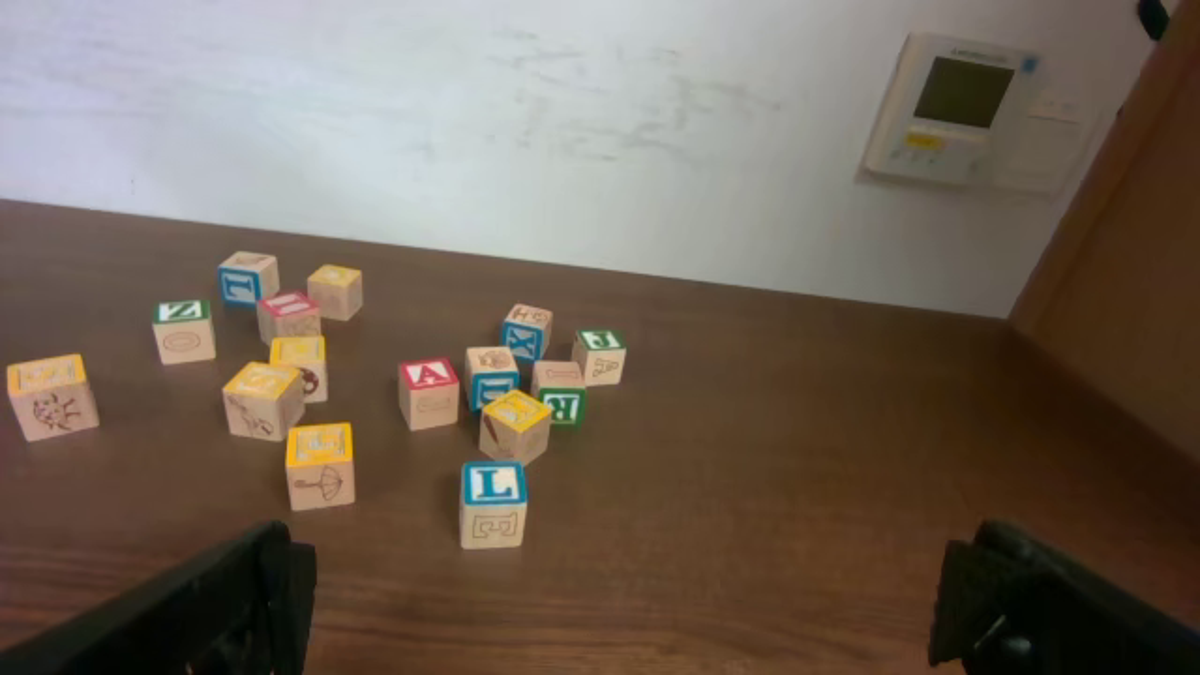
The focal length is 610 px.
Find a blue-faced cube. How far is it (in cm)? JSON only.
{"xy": [527, 321], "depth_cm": 45.1}
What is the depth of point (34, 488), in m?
0.293
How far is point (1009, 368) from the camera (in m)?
0.590
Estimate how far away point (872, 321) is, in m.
0.639
